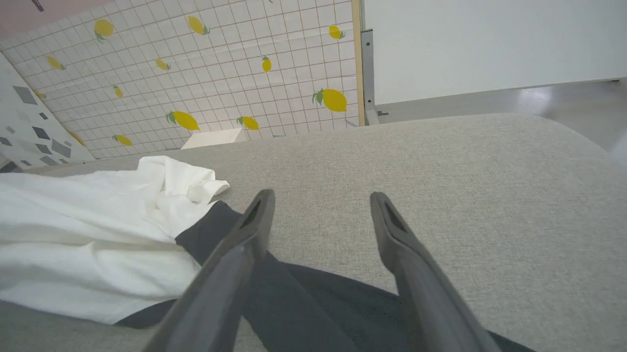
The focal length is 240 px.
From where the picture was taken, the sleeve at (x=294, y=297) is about 17.2 cm away.
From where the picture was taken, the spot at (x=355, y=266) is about 19.8 cm away.
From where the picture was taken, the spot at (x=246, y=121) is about 95.0 cm away.
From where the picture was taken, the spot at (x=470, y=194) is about 23.7 cm away.
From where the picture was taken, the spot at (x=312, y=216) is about 24.7 cm away.
